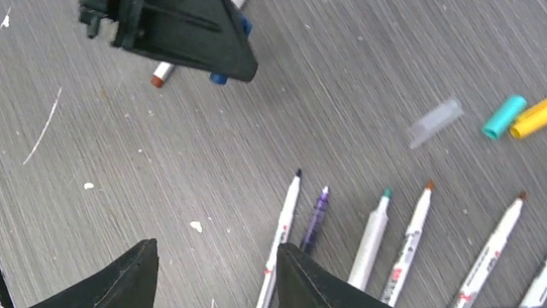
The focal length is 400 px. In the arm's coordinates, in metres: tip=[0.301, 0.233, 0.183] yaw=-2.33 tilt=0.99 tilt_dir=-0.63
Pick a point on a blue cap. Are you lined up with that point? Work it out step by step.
Blue cap: at (502, 119)
Where the gripper would land if lowered vertically: (259, 247)
Error right in the image ≈ 0.173 m
Error up in the image ≈ 0.088 m
Image right, in the arm's axes = (cos(yaw), sin(yaw)) = (cos(-2.33), sin(-2.33)) = (-0.688, -0.725)
Image up, in the arm's axes = (-sin(yaw), cos(yaw)) = (0.725, -0.688)
Move = error right × image right + error up × image up = 0.173 × (-0.688, -0.725) + 0.088 × (0.725, -0.688) = (-0.055, -0.186) m
Target = tip + move = (0.301, 0.233) + (-0.055, -0.186) = (0.246, 0.047) m
Length of the move = √((-0.055)² + (-0.186)²) = 0.194 m
Lined up (within 0.02 m)? 0.194 ≥ 0.02, so no
